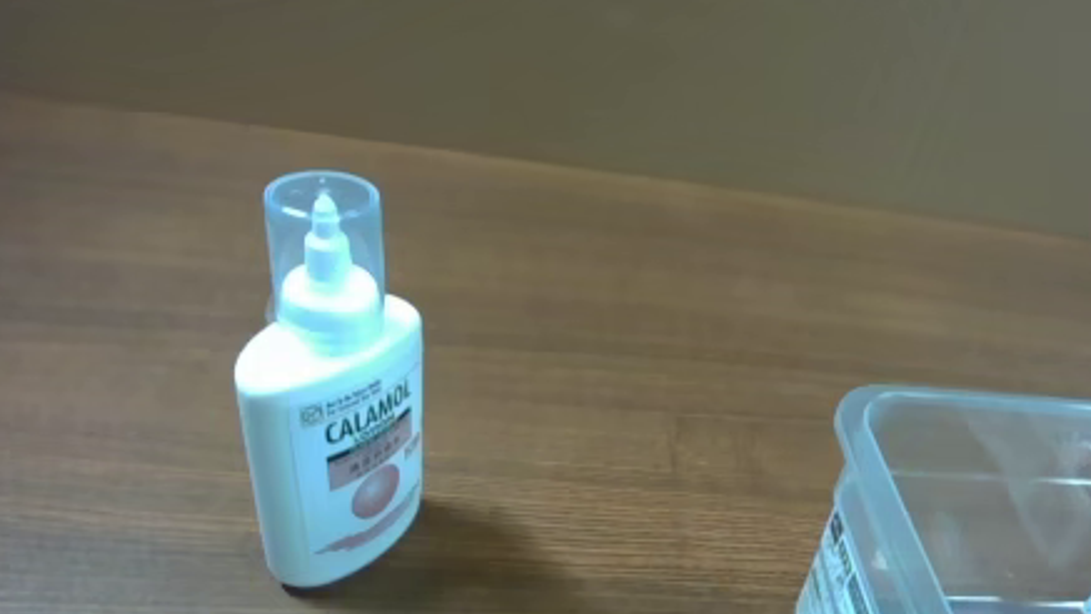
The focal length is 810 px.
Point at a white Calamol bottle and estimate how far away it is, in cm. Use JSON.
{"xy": [330, 365], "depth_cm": 22.9}
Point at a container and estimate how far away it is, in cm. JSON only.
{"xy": [1002, 492], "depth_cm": 28.9}
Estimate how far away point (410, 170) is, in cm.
54.3
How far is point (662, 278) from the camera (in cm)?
48.7
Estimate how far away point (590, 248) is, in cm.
50.0
